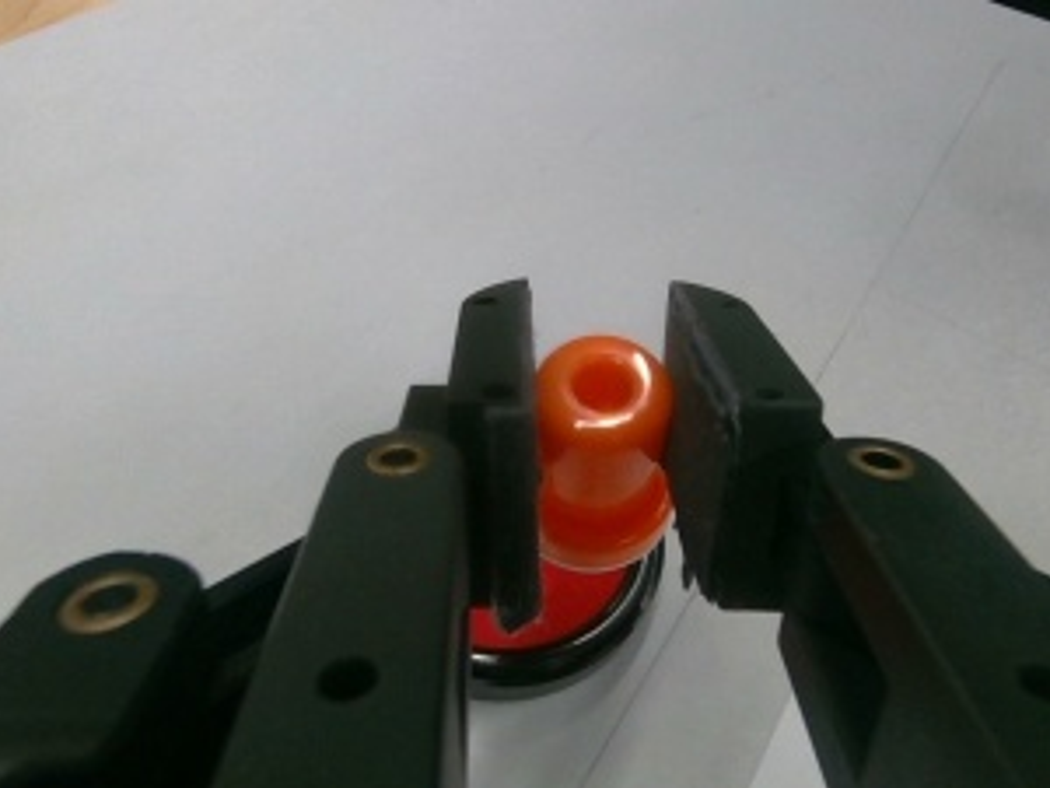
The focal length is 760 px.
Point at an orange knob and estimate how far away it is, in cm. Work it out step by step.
Location: (603, 397)
Edges: (603, 337), (603, 569)
Span in the image = 569 − 337 = 232 px
True span ≈ 3.4 cm
Distance from the camera = focal length × true span ÷ span in the image = 760 × 3.4 ÷ 232 = 11.1 cm
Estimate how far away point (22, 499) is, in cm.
16.5
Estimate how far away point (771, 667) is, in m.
0.162
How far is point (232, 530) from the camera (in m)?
0.166
